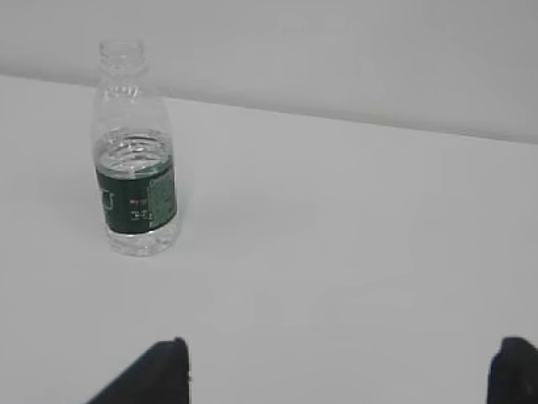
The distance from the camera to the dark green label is 0.50 m.
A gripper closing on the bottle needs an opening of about 0.06 m.
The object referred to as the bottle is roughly 0.17 m long.
